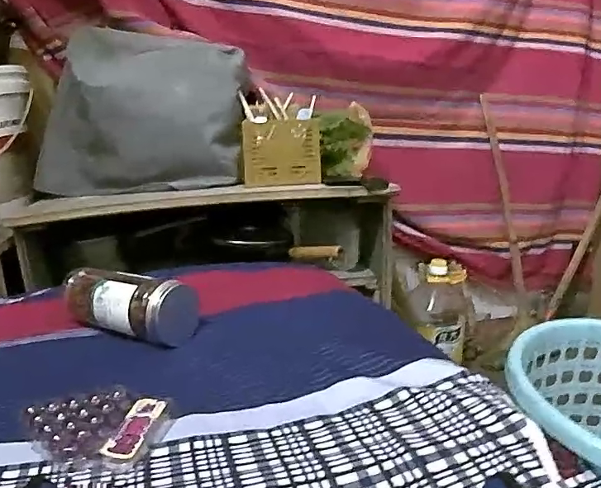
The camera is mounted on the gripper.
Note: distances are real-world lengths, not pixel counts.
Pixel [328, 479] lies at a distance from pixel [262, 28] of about 1221 millimetres.
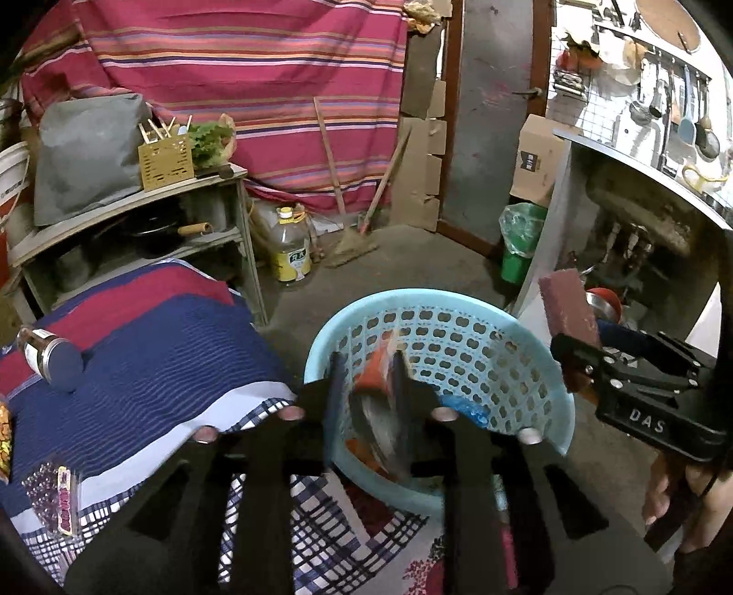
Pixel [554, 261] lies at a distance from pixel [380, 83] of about 1206 millimetres.
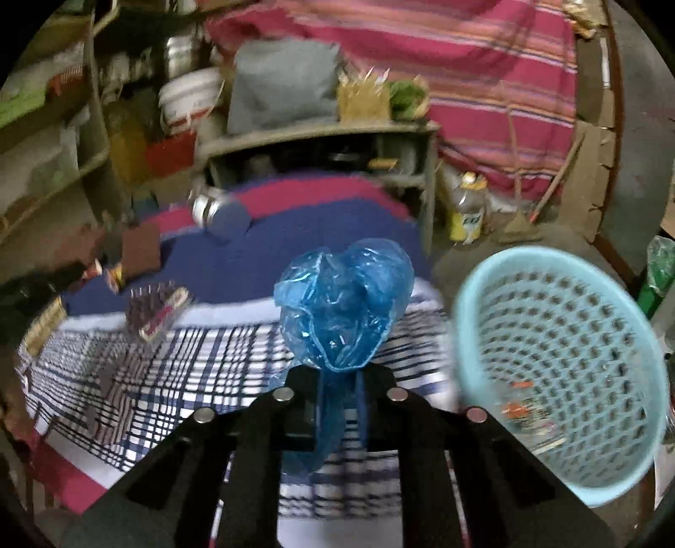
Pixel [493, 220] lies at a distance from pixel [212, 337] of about 1365 millimetres.
